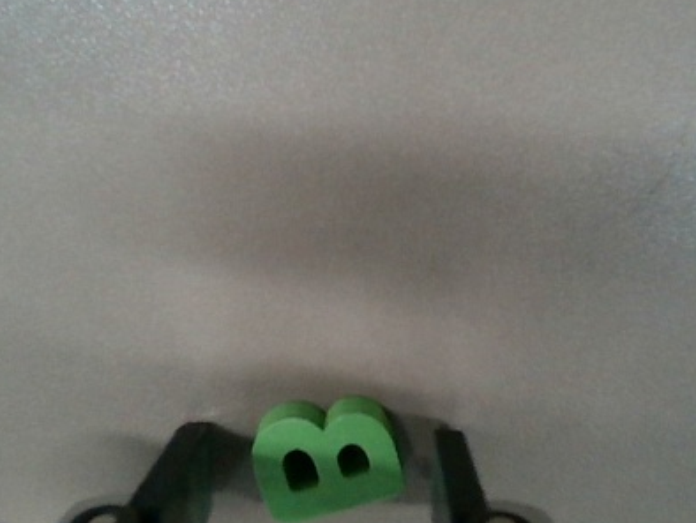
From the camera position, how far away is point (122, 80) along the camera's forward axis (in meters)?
0.134

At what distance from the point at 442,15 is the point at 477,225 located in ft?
0.142

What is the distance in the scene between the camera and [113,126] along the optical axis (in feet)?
0.447

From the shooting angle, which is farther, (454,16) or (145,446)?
(145,446)

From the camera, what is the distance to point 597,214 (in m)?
0.143

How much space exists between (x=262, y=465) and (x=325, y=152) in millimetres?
68

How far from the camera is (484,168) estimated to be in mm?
140

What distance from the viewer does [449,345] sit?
5.89 inches

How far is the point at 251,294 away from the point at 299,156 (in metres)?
0.031

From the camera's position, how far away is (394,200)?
0.142 metres

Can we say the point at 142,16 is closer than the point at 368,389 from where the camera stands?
Yes

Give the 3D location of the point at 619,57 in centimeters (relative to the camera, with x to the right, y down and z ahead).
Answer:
(5.5, -4.1, 13.5)

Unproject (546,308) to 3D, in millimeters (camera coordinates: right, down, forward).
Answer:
(43, 10, 148)

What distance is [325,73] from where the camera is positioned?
135 mm

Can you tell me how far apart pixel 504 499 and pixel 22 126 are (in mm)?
132

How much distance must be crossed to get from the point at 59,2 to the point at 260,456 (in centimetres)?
10.1

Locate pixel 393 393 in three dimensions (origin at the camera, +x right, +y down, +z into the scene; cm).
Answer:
(1.0, 2.9, 15.2)

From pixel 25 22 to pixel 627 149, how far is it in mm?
123

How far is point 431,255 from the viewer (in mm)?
145

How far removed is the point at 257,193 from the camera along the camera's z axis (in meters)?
0.140
